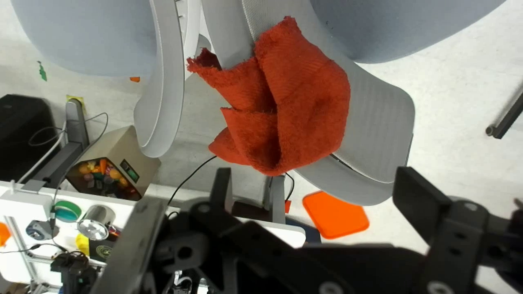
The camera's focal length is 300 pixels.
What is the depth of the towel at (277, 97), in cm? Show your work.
Real span: about 14.9 cm
Edge pixels: (225, 118), (344, 71)
Span in pixels = sqrt((344 - 225)^2 + (118 - 71)^2) = 128 px
Distance from the camera = focal length * real span / span in pixels = 300 * 14.9 / 128 = 34.9 cm
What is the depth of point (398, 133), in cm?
50.4
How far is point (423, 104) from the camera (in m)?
1.33
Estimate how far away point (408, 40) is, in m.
0.71
